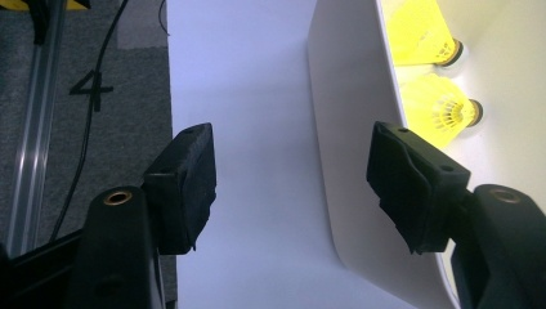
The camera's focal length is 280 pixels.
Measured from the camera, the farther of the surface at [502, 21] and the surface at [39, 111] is the surface at [39, 111].
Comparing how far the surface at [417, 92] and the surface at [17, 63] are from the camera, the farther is the surface at [17, 63].
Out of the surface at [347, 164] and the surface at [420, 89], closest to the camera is the surface at [347, 164].
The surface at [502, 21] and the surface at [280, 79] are 0.207 m apart.
